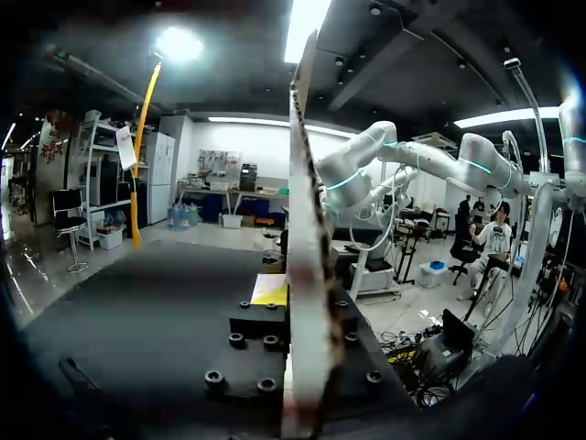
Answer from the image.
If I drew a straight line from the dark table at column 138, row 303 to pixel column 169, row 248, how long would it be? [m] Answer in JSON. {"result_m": 0.34}
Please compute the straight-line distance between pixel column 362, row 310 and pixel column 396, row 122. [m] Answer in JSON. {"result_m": 5.35}
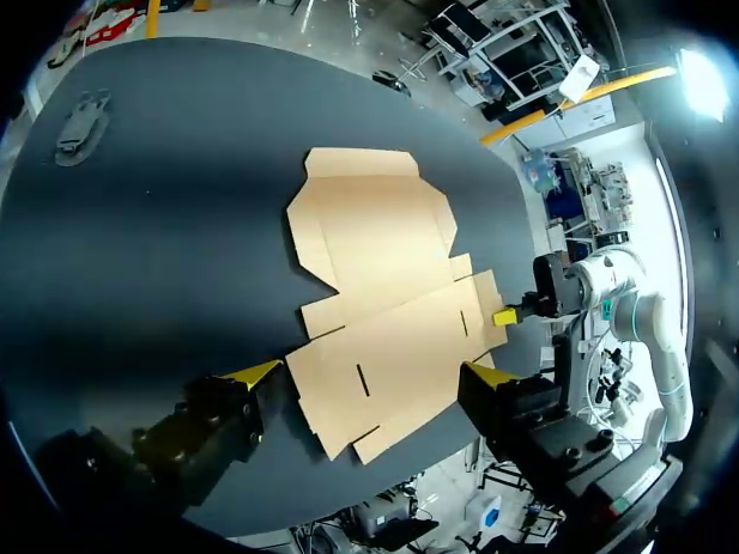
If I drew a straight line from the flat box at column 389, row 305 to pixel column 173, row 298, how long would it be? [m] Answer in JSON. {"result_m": 0.24}
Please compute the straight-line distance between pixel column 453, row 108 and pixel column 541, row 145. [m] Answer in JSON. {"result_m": 2.33}
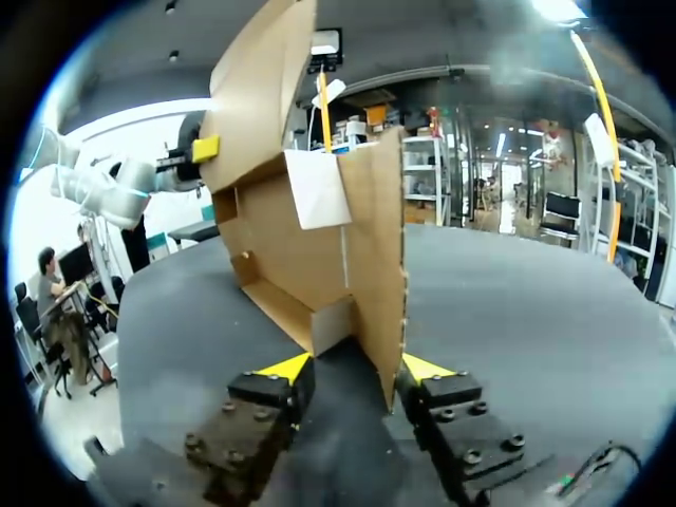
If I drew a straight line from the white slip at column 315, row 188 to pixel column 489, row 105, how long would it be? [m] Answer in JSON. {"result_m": 4.36}
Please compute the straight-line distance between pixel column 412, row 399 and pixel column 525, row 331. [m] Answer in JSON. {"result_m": 0.15}
